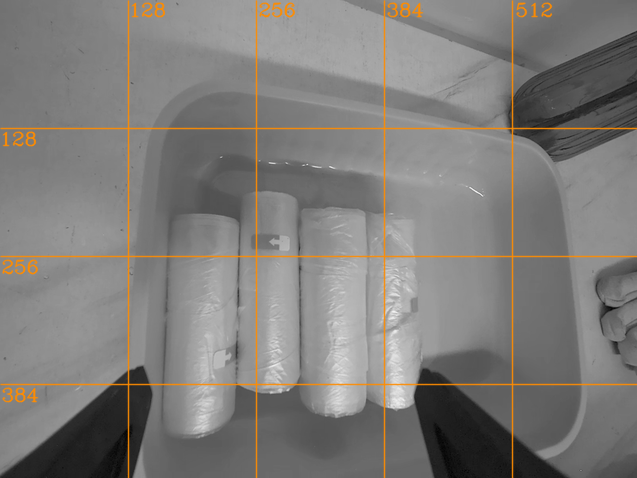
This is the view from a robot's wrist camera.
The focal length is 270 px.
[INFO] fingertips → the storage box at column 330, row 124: 7 inches
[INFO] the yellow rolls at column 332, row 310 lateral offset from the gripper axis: 1 inch to the right
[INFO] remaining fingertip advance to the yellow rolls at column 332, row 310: 3 inches
